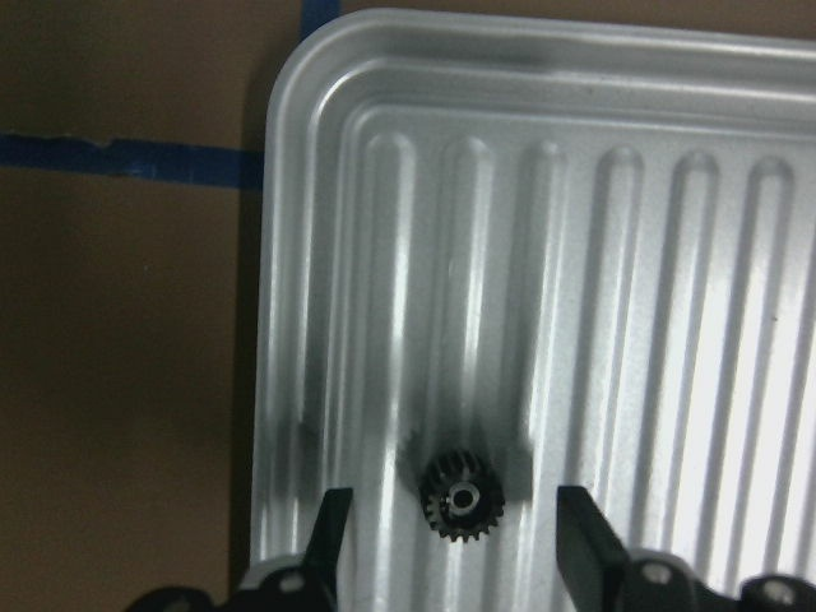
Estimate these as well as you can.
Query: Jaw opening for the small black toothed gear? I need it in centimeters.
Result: 2.1 cm
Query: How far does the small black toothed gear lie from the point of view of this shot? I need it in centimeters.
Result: 15.8 cm
